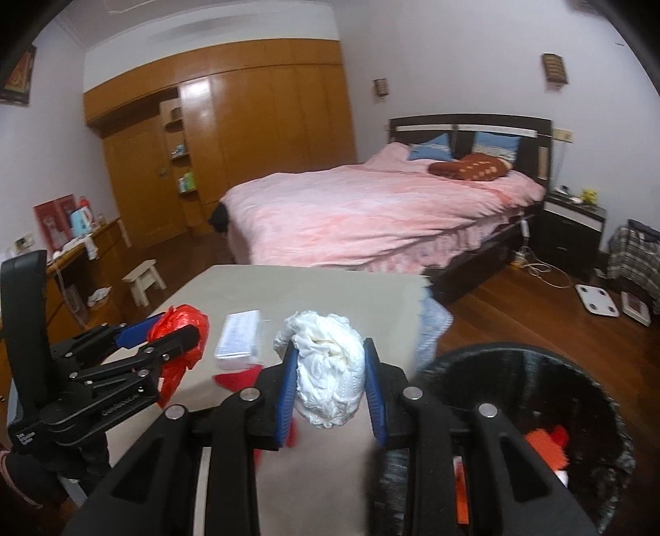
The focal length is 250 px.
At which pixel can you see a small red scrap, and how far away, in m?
(237, 377), 0.322 m

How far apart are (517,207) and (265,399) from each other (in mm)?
1628

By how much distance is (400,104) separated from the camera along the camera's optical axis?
2.35m

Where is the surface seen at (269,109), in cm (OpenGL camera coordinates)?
(-78.5, 220.6, -264.9)

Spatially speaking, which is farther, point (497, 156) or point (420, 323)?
point (497, 156)

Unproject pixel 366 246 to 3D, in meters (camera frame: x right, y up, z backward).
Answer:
(0.116, 0.110, -0.793)

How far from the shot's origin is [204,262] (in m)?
2.17

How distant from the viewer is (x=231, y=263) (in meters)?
2.04

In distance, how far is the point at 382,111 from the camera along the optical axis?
2.67 meters

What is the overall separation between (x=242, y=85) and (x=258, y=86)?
208 millimetres

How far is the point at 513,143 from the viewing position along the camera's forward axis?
1.35 metres

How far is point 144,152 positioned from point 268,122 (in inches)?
73.05

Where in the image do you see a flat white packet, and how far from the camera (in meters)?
(241, 338), 0.355 meters

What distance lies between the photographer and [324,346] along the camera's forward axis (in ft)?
0.35

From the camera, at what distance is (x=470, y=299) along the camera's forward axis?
1146 mm

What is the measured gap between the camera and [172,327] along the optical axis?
0.17 m

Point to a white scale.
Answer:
(596, 299)

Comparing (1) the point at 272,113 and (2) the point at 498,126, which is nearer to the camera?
(2) the point at 498,126

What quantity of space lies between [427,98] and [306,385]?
114.99 inches

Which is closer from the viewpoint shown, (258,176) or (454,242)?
(454,242)

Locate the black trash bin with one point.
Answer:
[586,384]
